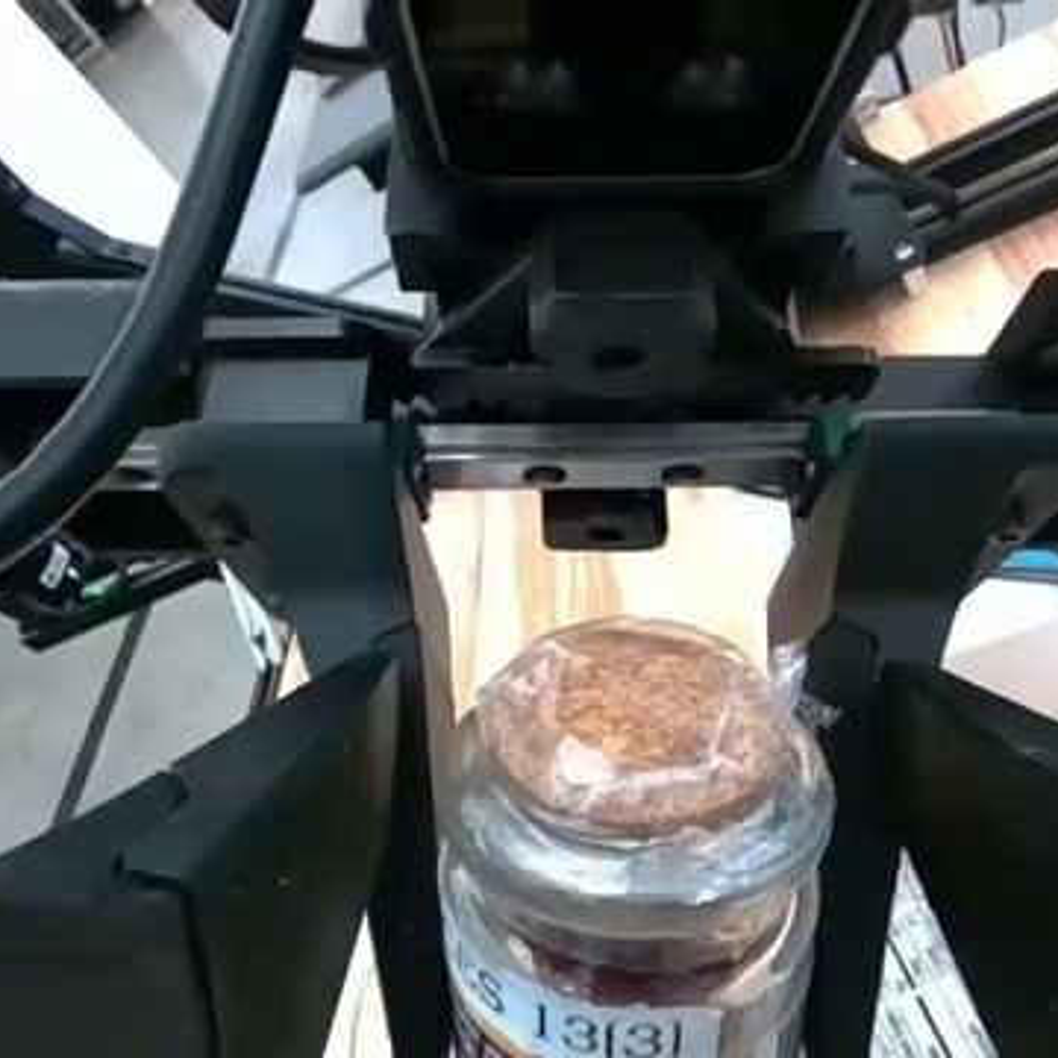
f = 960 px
Not the length, the width: how wide is the brown lid at <630, 724>?
Approximately 2.8 centimetres.
